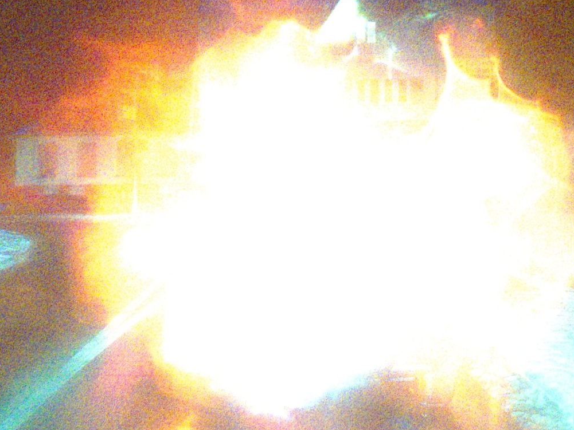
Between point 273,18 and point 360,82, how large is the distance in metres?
5.88

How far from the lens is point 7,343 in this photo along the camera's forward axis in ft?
28.1

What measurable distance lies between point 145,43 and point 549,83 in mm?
63814

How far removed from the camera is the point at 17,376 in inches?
283

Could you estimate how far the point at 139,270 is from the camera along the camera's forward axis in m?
15.1

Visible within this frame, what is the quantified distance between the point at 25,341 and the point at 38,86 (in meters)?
62.5

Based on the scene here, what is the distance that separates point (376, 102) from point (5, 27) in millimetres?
32158

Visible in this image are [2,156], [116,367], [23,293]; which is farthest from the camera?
[2,156]

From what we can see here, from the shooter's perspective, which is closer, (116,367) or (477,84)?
(116,367)

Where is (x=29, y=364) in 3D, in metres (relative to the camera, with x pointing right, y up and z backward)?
(-2.08, -1.15, -7.58)

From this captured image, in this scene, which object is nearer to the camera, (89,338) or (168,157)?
(89,338)

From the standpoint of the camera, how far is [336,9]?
49.8m

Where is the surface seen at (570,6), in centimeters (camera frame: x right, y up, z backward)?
(417, 294, -1345)

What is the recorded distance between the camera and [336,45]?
5011cm

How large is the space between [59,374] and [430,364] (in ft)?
10.1

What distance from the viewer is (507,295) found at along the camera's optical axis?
10.7 m

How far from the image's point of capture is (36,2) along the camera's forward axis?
67.1 meters

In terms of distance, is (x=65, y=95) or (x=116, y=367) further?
(x=65, y=95)

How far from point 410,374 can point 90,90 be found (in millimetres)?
66074

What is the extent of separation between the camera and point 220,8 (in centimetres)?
5099

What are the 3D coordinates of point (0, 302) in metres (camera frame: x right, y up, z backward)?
(-3.60, -1.05, -11.76)

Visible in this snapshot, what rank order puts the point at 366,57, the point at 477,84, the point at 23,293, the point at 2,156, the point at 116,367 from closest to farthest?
the point at 116,367
the point at 23,293
the point at 477,84
the point at 366,57
the point at 2,156

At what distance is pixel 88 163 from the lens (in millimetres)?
51589
